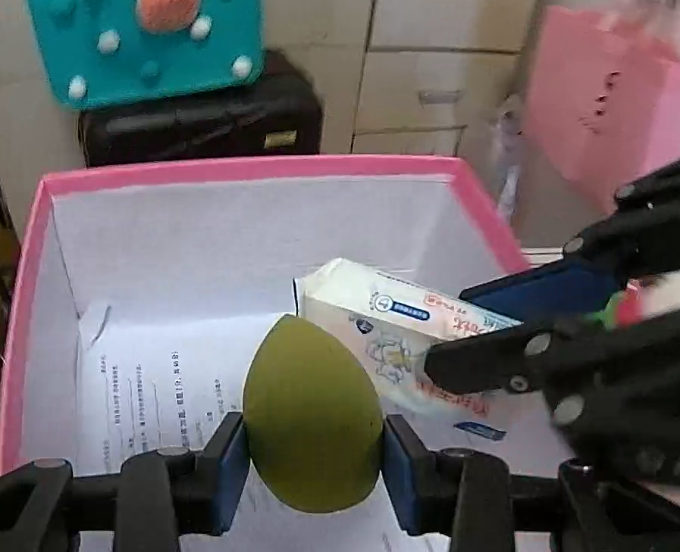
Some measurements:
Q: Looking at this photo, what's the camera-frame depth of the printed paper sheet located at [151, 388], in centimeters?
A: 28.2 centimeters.
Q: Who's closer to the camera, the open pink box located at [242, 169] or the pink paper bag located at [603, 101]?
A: The open pink box.
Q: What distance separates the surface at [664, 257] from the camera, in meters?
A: 0.145 meters.
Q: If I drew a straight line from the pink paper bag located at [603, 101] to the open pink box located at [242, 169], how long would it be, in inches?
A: 28.9 inches.
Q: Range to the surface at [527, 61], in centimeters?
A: 107.0 centimeters.
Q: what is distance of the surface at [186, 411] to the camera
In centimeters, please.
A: 27.7 centimeters.
